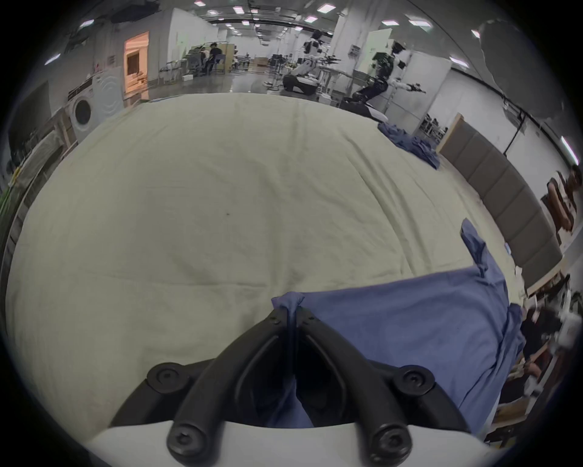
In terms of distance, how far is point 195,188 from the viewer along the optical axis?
0.584ft

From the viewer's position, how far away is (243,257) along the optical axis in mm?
144

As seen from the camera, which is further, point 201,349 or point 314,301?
point 314,301

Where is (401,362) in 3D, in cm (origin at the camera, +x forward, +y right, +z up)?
(10.8, 10.2, -11.8)

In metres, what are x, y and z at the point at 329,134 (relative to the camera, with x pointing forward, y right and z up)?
(0.365, 0.090, 0.239)

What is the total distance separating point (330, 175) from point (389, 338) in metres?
0.225

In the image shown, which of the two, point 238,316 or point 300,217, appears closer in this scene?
point 238,316

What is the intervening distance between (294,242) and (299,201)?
0.058 meters

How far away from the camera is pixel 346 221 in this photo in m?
0.196

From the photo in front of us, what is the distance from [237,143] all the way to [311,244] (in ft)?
0.700

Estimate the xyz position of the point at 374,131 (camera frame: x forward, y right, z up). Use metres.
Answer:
(0.522, 0.307, 0.383)

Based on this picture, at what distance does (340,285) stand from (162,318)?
0.498 ft

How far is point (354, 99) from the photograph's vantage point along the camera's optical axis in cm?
183.4

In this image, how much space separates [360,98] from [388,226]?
258.3 cm

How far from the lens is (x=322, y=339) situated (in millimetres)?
70

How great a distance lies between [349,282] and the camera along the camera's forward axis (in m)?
0.150

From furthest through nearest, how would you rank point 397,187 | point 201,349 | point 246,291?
1. point 397,187
2. point 246,291
3. point 201,349

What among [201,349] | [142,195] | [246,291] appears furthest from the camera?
[142,195]

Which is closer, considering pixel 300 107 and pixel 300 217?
pixel 300 217

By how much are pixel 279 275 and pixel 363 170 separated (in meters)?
0.255

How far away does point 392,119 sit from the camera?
2360mm

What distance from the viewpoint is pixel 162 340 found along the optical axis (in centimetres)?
8.8

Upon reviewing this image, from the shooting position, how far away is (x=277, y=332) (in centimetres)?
7.9
